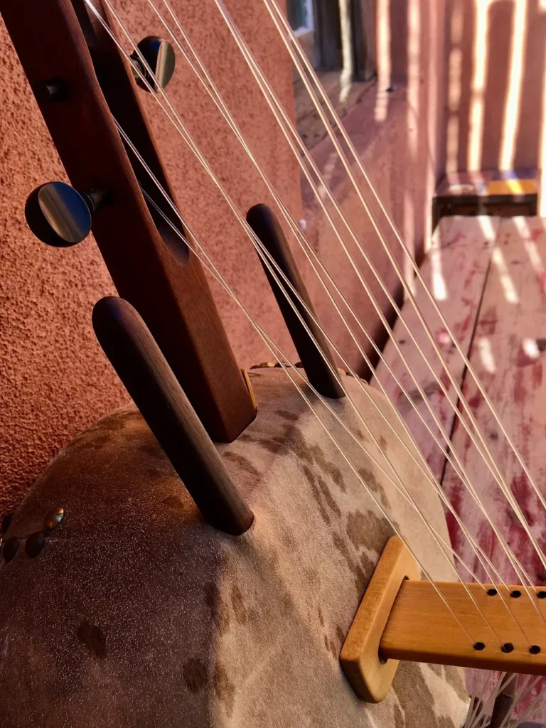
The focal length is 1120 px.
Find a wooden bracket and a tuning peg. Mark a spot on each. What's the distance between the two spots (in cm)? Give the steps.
Wooden bracket: at (375, 625), depth ≈ 60.1 cm
Tuning peg: at (61, 213), depth ≈ 49.6 cm
Difference in the image plane ≈ 25.5 cm
Depth difference = 60.1 - 49.6 = 10.5 cm
Distance = √(difference in the image plane² + depth difference²) = √(25.5² + 10.5²) = 27.6 cm
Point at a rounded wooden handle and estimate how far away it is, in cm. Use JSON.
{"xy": [169, 414], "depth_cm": 50.7}
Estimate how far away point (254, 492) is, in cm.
58.1
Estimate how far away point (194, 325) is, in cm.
57.7
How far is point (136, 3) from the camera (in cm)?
77.0
